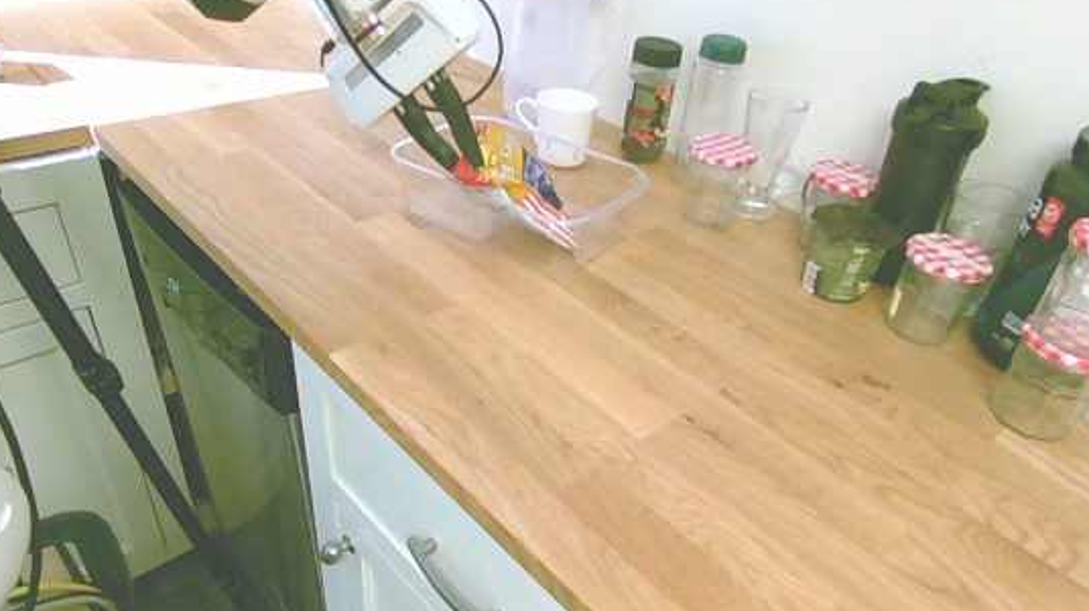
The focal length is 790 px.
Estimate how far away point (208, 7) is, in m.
0.679
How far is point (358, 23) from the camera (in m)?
0.774
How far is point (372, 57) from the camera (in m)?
0.809
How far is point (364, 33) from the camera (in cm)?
77.7
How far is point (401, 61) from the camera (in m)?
0.791
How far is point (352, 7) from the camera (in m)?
0.754
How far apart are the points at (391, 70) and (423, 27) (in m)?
0.069
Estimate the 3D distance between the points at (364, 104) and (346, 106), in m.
0.028
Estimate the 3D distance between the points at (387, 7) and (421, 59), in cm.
5.6
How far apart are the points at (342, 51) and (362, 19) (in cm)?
6.2
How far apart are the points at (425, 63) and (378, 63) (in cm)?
6.2
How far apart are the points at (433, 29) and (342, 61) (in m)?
0.136
